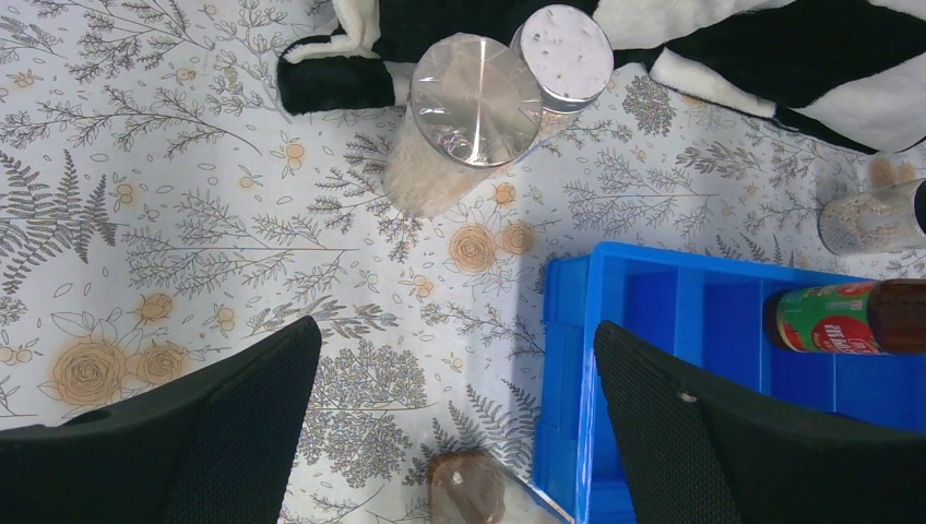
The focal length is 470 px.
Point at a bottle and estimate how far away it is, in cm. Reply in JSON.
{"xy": [863, 317], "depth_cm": 31.7}
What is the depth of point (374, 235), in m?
0.365
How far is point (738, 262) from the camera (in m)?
0.353
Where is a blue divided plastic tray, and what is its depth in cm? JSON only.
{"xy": [879, 384], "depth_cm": 40.8}
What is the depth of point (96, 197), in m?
0.316
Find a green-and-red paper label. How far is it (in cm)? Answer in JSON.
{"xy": [821, 317], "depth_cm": 34.3}
